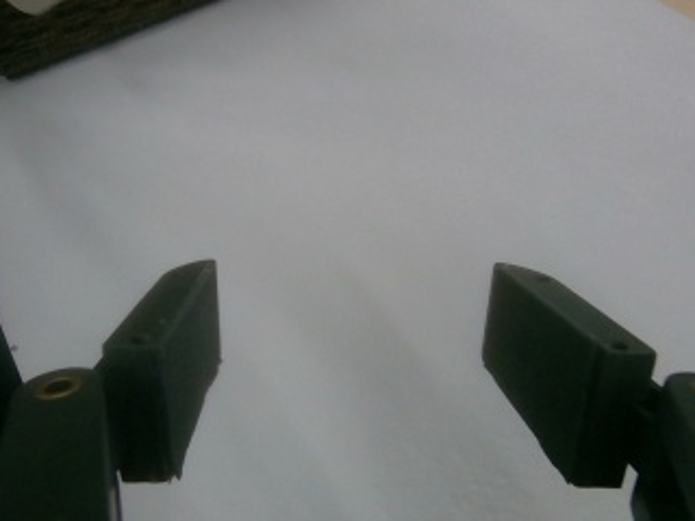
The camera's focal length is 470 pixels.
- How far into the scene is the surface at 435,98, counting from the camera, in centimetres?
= 31.6
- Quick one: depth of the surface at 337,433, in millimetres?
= 206
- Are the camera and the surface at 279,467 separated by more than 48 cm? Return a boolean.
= false
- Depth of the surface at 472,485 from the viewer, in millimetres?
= 201
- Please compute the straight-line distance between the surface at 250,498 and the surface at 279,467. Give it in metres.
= 0.016
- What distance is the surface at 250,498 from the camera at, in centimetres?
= 19.1
